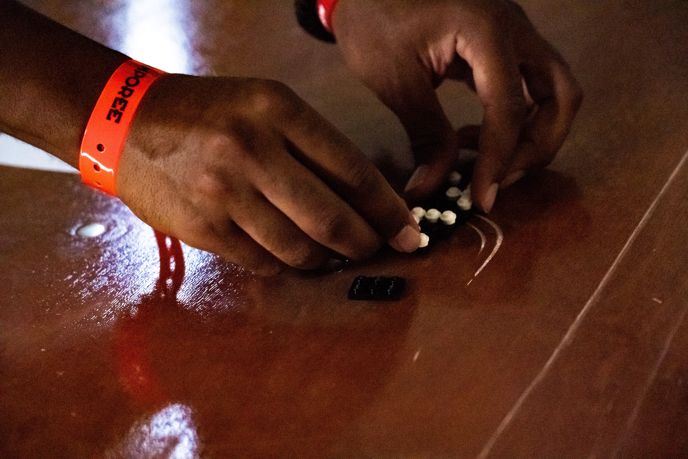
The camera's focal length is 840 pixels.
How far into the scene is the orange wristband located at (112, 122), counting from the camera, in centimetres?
41.9 centimetres
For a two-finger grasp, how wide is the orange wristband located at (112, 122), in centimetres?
1.9 centimetres
